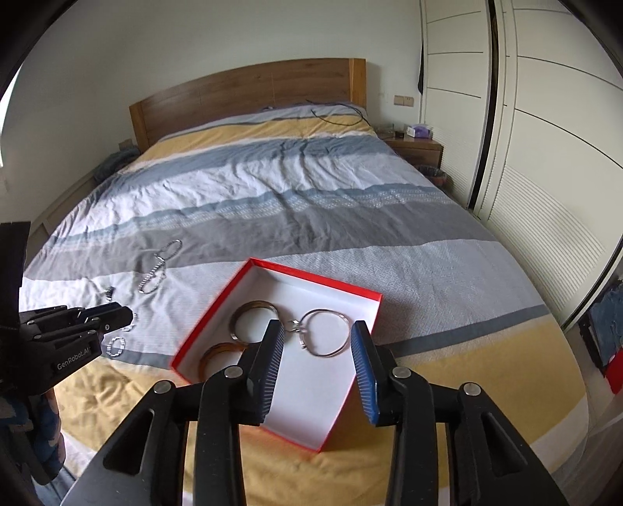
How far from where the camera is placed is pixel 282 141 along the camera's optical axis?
105.7 centimetres

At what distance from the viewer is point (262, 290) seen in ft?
1.17

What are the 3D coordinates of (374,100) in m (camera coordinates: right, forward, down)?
(0.442, 1.484, -1.259)

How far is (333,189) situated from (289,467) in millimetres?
598

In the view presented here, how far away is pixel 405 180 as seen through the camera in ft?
2.07

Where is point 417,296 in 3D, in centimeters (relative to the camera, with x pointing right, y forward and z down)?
(14.7, 32.7, 4.5)

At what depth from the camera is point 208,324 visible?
0.30 meters

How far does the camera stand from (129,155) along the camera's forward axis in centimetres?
137.5

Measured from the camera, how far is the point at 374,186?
0.61 meters

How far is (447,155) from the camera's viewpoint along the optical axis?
136.5 centimetres

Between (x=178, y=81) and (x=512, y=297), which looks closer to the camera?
(x=512, y=297)

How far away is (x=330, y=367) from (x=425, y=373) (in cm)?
11.6

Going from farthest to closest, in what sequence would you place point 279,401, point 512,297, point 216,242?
1. point 216,242
2. point 512,297
3. point 279,401

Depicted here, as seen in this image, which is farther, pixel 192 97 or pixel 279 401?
pixel 192 97

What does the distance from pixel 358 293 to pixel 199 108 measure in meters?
1.82

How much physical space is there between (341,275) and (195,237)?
333mm

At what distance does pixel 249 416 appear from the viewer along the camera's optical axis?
65mm

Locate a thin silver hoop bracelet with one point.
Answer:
[325, 332]
